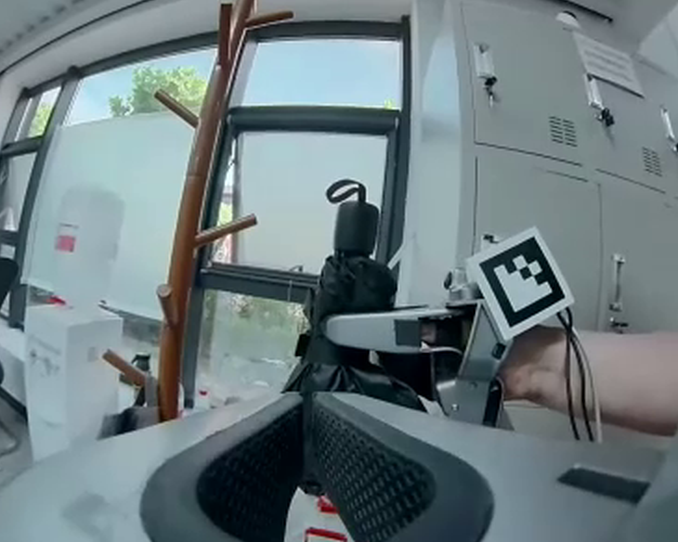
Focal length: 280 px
Depth of the umbrella at pixel (350, 288) from the viewer?
(A) 506 mm (B) 236 mm (C) 1087 mm
B
Depth of the wooden pole at pixel (194, 247) from the viewer?
(A) 344 mm (B) 846 mm (C) 540 mm (D) 220 mm
A
Depth of the spot at (316, 359) from the viewer?
(A) 129 mm (B) 70 mm (C) 238 mm (D) 38 mm
C
